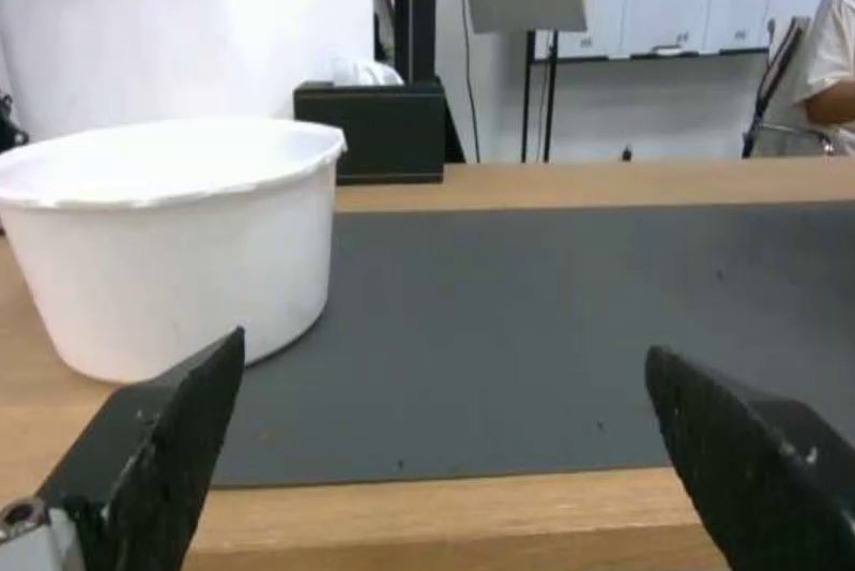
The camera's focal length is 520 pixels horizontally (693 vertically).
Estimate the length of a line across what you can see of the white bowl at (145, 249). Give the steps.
True size: about 18.1 cm
Opposite edges: (23, 271), (332, 218)
Size in the image = sqrt((332 - 23)^2 + (271 - 218)^2) = 314 px
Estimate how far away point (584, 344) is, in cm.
34.8
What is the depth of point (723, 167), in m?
0.791
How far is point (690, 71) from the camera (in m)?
2.952
